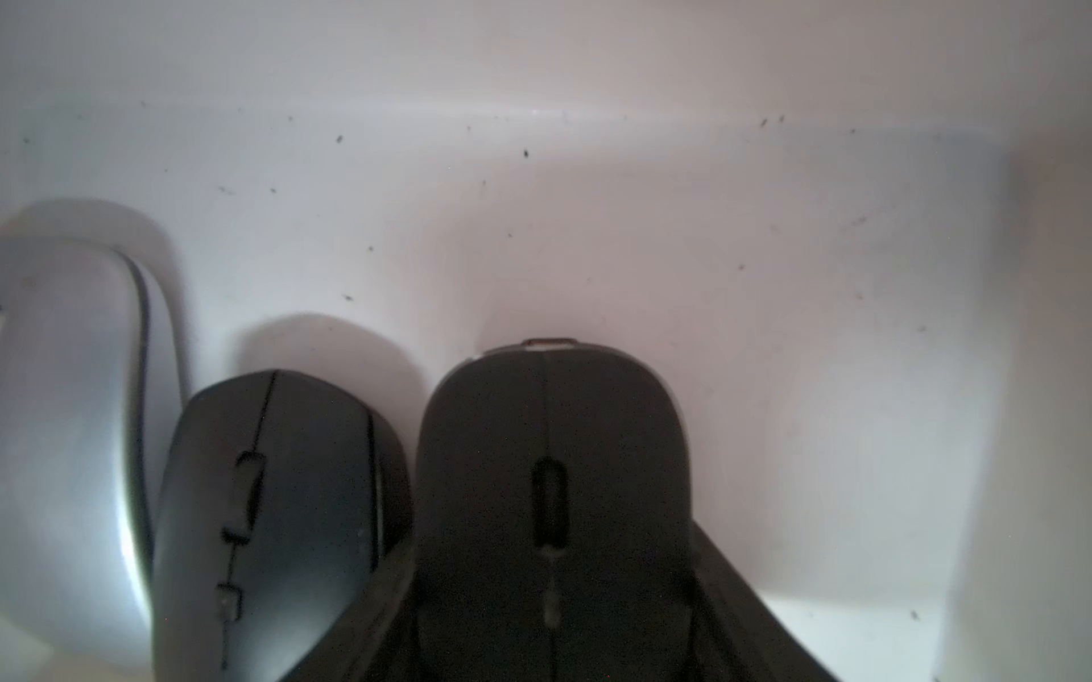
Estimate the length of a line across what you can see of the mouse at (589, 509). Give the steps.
Real size ≈ 5.1 cm
Edges: (416, 510), (690, 509)
Size in pixels = √((690 - 416)² + (510 - 509)²) = 274 px
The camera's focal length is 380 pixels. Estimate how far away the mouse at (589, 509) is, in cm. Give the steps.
Distance from the camera = focal length × real size / size in pixels = 380 × 5.1 / 274 = 7.1 cm
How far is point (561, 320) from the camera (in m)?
0.096
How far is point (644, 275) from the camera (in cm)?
9.3
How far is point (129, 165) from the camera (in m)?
0.101
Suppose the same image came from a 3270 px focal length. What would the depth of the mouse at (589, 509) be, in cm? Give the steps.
Distance from the camera = focal length × real size / size in pixels = 3270 × 5.1 / 274 = 60.9 cm
